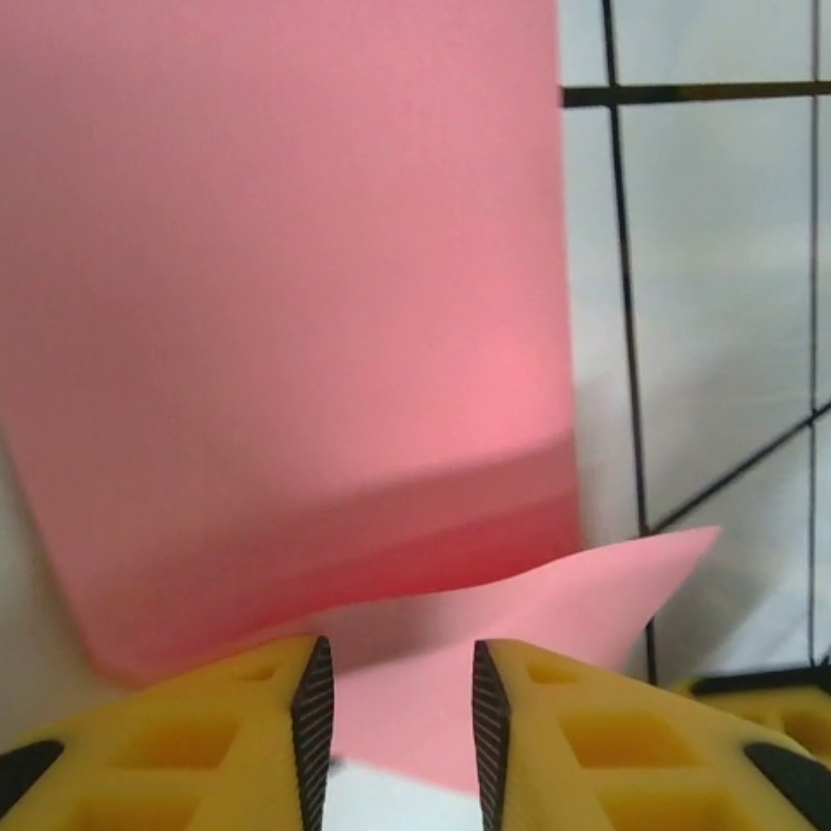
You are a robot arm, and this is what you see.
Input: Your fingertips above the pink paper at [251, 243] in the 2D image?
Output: no
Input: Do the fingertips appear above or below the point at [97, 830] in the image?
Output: above
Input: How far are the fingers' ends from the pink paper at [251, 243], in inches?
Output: ~2.4 in
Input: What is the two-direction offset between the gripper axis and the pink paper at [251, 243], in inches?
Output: left: 0.8 in and up: 2.1 in
